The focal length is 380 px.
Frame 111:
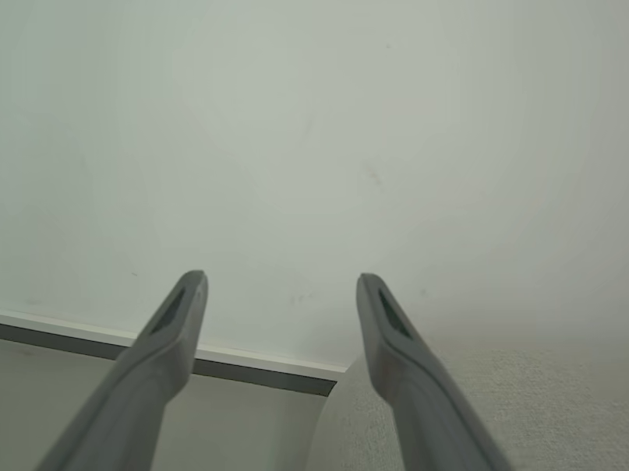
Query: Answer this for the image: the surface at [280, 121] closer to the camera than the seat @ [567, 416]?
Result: no
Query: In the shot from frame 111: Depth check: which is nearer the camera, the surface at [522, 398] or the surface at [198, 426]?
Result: the surface at [522, 398]
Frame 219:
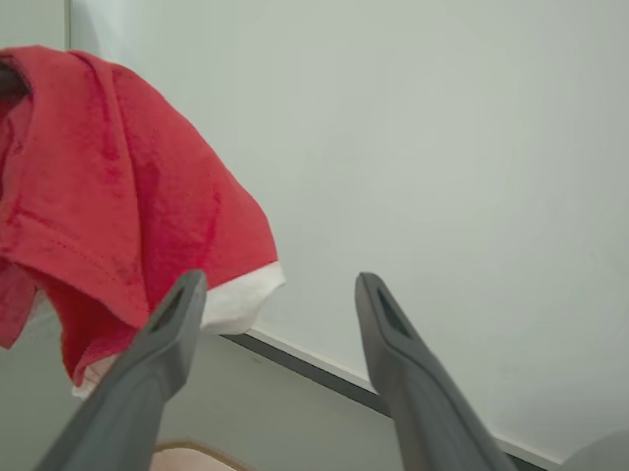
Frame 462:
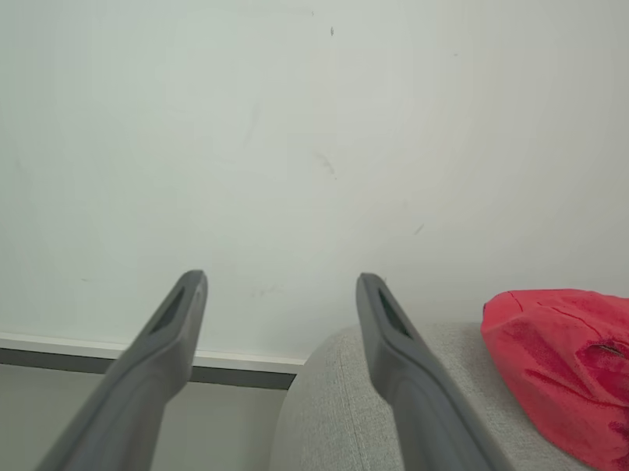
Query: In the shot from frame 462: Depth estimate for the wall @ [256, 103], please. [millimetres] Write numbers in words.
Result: five hundred six millimetres
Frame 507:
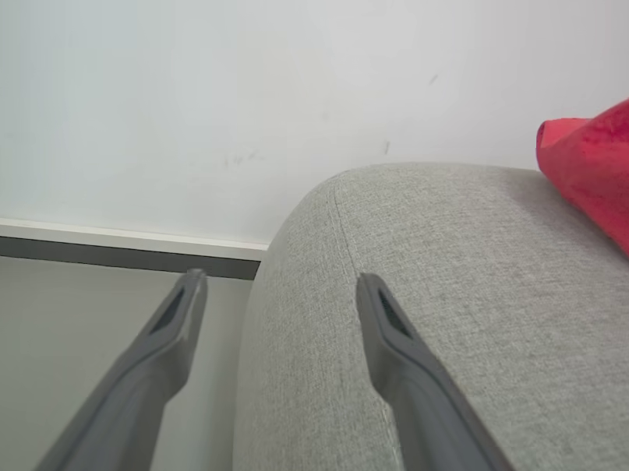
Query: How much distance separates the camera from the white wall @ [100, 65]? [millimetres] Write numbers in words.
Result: four hundred twenty-five millimetres
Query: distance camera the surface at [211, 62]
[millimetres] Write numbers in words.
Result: four hundred thirty-nine millimetres
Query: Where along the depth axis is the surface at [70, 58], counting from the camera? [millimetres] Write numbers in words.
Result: four hundred seventeen millimetres
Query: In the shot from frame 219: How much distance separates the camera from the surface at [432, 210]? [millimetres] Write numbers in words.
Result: six hundred sixty-nine millimetres
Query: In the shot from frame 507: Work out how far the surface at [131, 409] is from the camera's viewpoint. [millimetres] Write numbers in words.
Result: sixty-six millimetres
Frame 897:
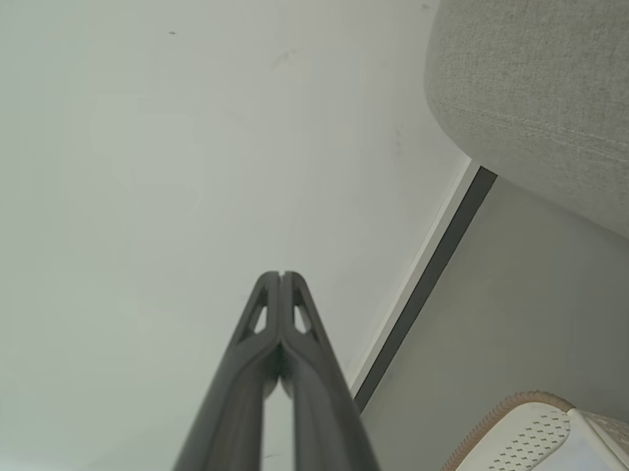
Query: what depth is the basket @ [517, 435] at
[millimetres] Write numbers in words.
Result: four hundred forty-seven millimetres
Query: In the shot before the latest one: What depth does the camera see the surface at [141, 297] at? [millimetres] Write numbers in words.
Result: five hundred thirty millimetres
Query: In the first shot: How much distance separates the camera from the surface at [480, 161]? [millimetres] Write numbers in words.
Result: five hundred fifty millimetres
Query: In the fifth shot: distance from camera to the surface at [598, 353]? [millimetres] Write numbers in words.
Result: four hundred eighty-four millimetres
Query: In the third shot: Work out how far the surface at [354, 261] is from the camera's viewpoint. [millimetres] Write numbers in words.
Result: six hundred thirteen millimetres
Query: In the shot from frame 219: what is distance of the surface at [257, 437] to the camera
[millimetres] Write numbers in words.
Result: six hundred eighty millimetres
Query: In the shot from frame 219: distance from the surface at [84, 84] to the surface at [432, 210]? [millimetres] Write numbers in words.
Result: five hundred eighty-four millimetres
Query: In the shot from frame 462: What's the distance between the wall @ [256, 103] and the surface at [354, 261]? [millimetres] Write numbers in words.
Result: two hundred seventy-five millimetres
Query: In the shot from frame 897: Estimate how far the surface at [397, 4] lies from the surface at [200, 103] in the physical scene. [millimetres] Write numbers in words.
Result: three hundred twenty-three millimetres
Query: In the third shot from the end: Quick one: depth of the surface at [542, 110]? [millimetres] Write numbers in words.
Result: five hundred forty-one millimetres
